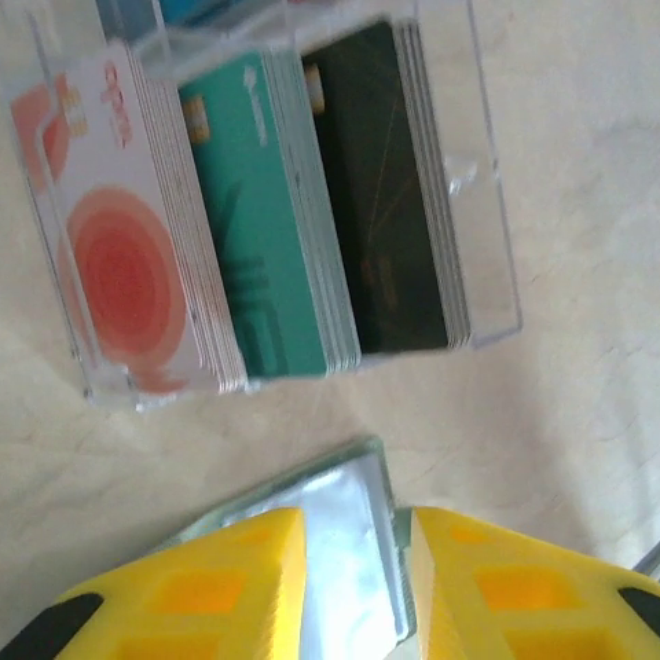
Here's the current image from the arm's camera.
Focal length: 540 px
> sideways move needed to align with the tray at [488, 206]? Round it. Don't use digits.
Right eight centimetres.
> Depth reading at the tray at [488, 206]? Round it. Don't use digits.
Thirty-two centimetres.
